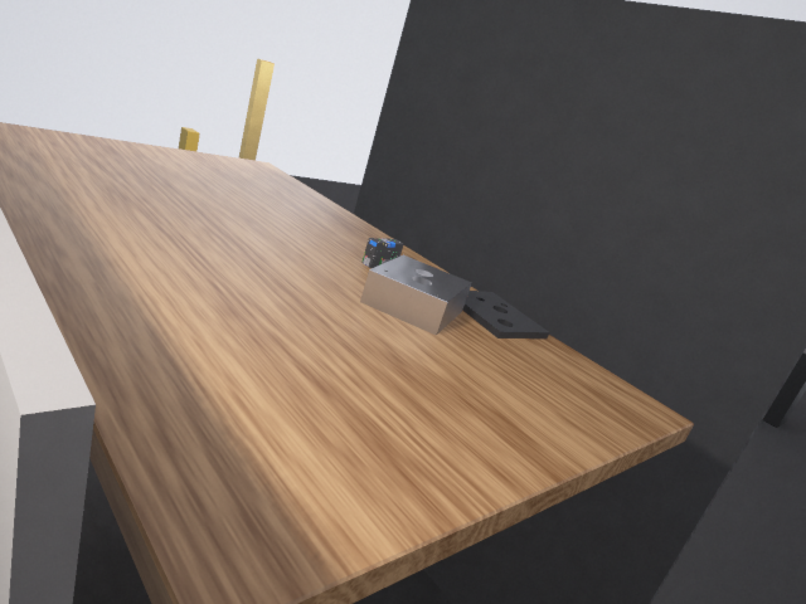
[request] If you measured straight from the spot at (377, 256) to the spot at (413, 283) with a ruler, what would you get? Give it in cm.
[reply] 17.6 centimeters.
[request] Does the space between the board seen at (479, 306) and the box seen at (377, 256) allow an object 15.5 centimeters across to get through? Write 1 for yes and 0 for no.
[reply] 0
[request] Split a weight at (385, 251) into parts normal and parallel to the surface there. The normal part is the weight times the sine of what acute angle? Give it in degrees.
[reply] 0 degrees.
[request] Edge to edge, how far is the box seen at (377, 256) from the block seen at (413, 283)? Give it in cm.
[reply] 5.8 centimeters.
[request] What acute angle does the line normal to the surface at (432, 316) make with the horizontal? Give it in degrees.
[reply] 0 degrees.
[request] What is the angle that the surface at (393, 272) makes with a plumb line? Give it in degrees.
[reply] 89 degrees.
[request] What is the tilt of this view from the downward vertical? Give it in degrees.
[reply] 70 degrees.
